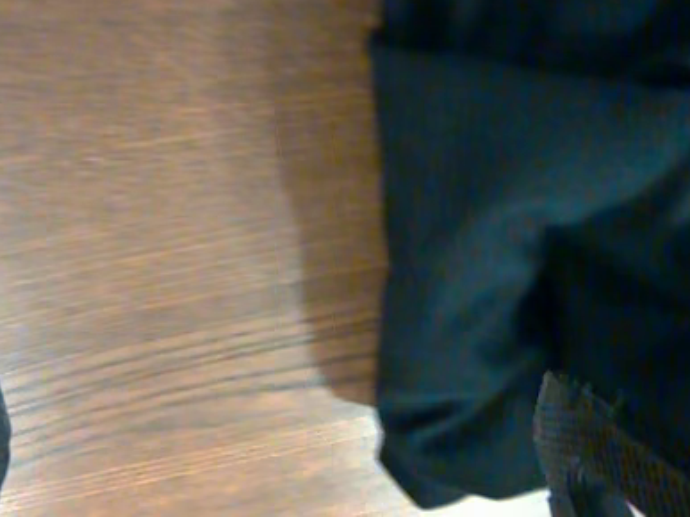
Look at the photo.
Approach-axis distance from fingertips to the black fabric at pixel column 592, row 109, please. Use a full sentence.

The axial distance from the jaws to the black fabric at pixel column 592, row 109 is 5.3 cm.

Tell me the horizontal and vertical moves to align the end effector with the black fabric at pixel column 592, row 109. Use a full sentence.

Along its own axes, the gripper should go toward the black fabric at pixel column 592, row 109 by 7.1 cm right and 3.4 cm up.

